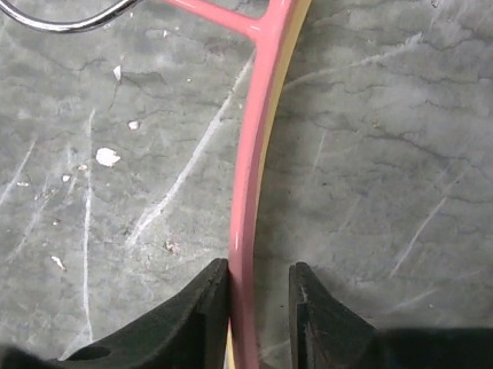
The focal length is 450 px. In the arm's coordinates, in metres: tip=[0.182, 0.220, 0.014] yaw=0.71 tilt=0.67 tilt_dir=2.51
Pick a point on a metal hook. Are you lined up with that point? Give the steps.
Metal hook: at (107, 15)
Spot straight below the gripper: (273, 259)
Offset right in the picture ≈ -0.056 m
Offset up in the picture ≈ 0.081 m
Picture right, in the arm's axes = (cos(yaw), sin(yaw)) = (cos(0.71), sin(0.71)) = (0.758, 0.652)
Picture up, in the arm's axes = (-sin(yaw), cos(yaw)) = (-0.652, 0.758)
Move = offset right × picture right + offset up × picture up = -0.056 × (0.758, 0.652) + 0.081 × (-0.652, 0.758) = (-0.095, 0.025) m
New position = tip + move = (0.182, 0.220) + (-0.095, 0.025) = (0.087, 0.245) m
Distance to move = √((-0.095)² + 0.025²) = 0.098 m
Lined up (within 0.02 m)? 0.098 ≥ 0.02, so no
